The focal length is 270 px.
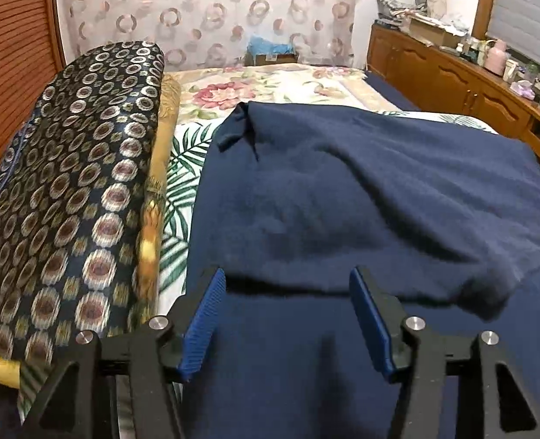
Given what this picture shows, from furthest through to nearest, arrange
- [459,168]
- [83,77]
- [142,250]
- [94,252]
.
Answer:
[459,168]
[83,77]
[142,250]
[94,252]

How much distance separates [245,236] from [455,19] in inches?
85.67

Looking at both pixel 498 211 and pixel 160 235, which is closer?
pixel 160 235

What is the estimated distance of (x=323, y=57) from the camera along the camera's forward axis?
1703 mm

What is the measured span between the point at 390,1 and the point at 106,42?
6.762 ft

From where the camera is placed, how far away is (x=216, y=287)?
0.11 meters

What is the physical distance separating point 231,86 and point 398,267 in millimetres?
1040

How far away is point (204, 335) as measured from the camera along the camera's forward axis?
0.09 meters

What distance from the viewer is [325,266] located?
0.523ft

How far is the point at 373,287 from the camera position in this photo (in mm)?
93

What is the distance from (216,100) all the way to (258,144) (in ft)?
2.55

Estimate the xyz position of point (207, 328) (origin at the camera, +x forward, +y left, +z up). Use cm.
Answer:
(9.1, 2.3, -4.0)

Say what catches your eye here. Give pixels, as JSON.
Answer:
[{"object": "glossy ring-patterned bolster", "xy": [77, 191]}]

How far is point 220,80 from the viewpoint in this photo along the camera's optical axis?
3.423 feet

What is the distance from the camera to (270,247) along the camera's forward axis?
0.16 meters

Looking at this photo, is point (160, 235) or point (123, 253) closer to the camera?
point (123, 253)

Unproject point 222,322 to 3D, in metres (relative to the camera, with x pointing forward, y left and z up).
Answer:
(0.133, 0.026, -0.054)

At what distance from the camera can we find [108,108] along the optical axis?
6.25 inches
